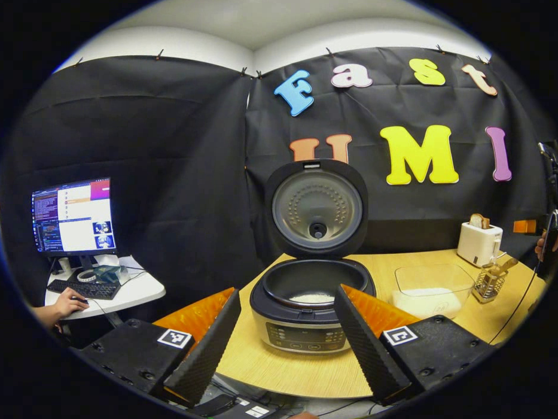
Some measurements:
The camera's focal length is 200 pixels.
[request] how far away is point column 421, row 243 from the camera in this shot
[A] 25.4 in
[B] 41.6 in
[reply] A
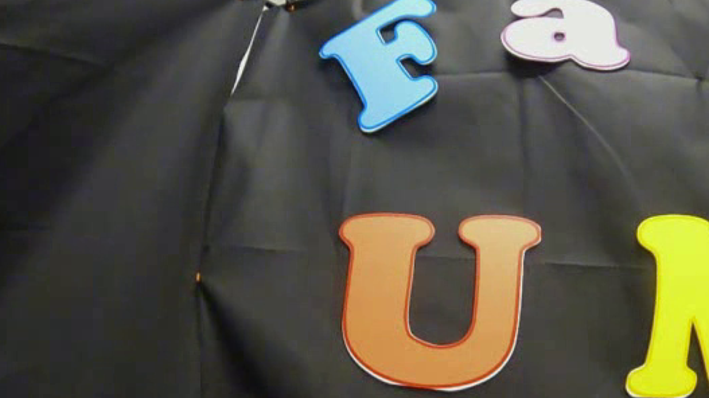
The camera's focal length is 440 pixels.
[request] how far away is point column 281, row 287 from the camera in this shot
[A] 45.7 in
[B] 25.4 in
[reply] B
